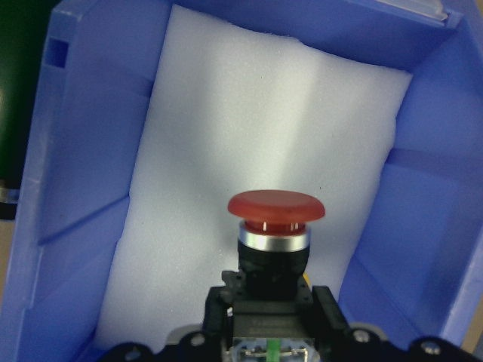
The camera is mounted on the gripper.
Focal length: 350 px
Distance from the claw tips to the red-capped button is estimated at 47 mm.
